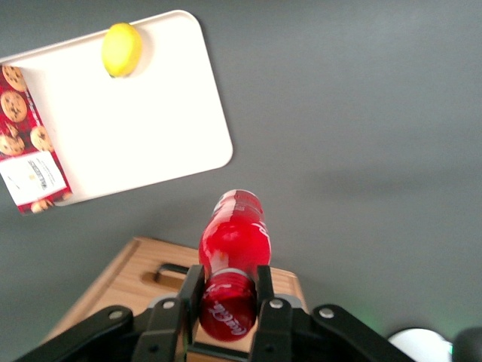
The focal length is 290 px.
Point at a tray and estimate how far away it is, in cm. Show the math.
Location: (149, 127)
Edges: (48, 130), (214, 83)
Size in pixels = √((214 - 48)² + (130 - 83)²) = 173 px
True size ≈ 31.0 cm
Depth = focal length × true size / size in pixels = 290 × 31.0 / 173 = 52.0 cm
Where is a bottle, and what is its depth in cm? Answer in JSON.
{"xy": [235, 245], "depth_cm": 16.7}
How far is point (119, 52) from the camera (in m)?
0.430
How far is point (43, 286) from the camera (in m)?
0.608
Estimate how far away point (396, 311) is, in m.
0.631
